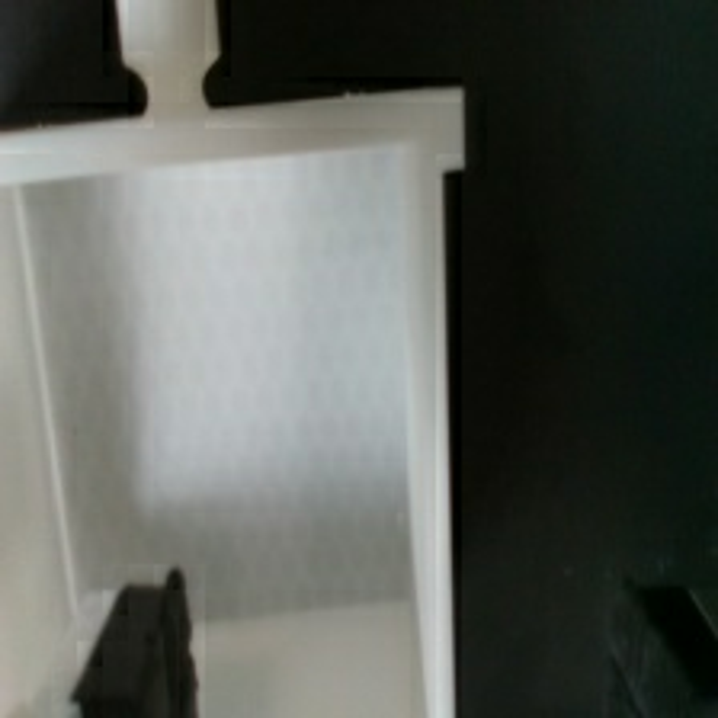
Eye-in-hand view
Distance from camera to the point at 533,264: does it exceed 56 mm? Reply YES or NO. YES
For this image, determine the depth of the point at 94,197. Answer in millimetres. 129 mm
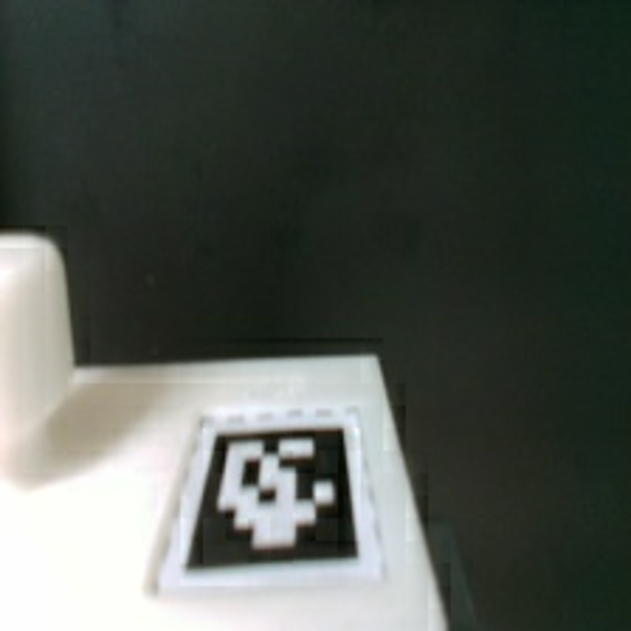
Distance from camera to the point at 607,508: does it exceed 88 mm? Reply YES or NO. YES
For this image, determine the depth of the point at 291,83. Answer in millimetres. 122 mm
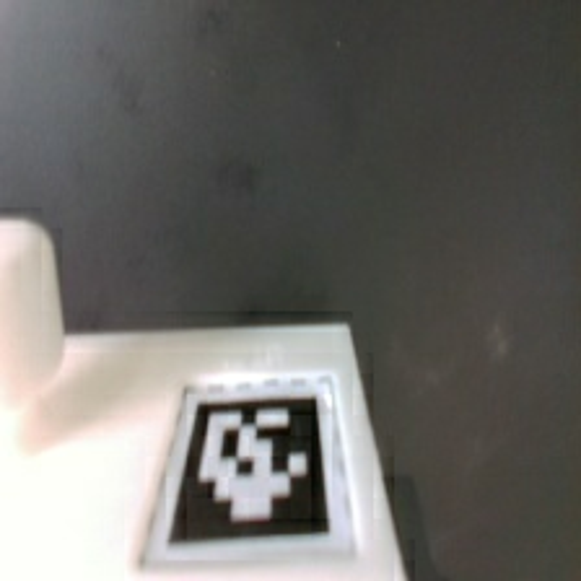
Distance from camera to the point at 372,226: does it exceed 90 mm? Reply YES or NO. YES
For this image, determine the depth of the point at 213,92. Answer in millimetres. 141 mm
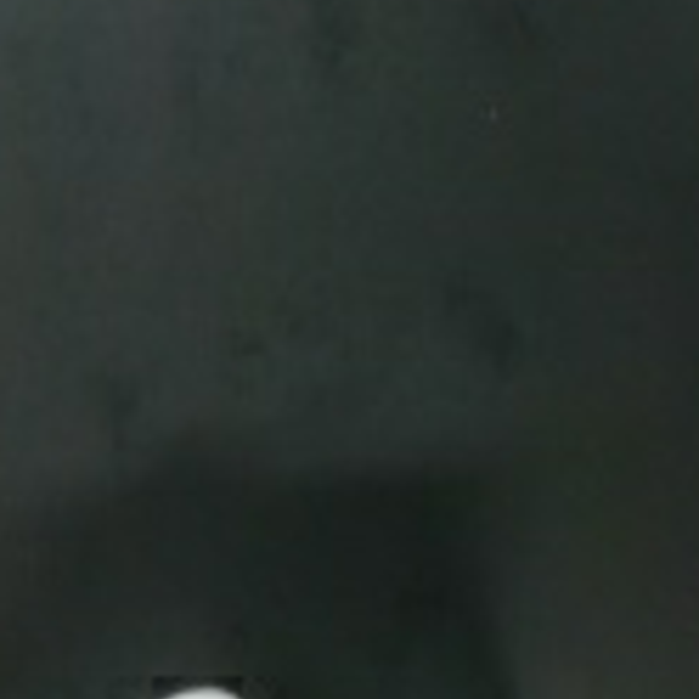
Distance from camera to the point at 284,143: does it exceed 400 mm? Reply YES or NO. NO
For this image, determine the depth of the point at 605,250. Answer in millimetres. 153 mm
